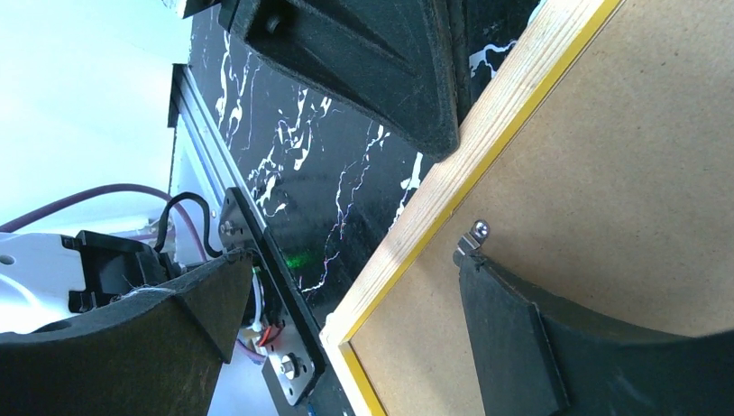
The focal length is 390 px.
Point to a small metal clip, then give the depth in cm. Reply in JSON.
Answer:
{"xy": [478, 230], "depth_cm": 14.8}

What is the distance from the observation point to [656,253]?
10.3cm

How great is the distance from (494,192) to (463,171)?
0.013m

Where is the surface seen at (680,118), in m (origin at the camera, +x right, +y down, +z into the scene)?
(0.079, -0.023, 0.097)

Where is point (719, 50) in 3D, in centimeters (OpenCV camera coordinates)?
(8.4, -3.7, 9.1)

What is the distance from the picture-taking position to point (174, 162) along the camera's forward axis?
1.839 ft

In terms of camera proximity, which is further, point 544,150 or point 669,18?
point 544,150

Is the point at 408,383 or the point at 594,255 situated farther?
the point at 408,383

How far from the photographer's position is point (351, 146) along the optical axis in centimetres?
22.4

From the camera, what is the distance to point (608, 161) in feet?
0.363

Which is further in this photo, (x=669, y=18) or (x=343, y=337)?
(x=343, y=337)

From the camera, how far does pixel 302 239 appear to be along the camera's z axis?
0.282 m

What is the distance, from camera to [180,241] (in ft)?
1.657

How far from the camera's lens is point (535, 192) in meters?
0.129

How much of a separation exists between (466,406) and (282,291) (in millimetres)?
186

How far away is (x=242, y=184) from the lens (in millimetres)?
362

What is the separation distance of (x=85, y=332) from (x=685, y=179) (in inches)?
5.38

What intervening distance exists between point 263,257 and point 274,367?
9.5 cm
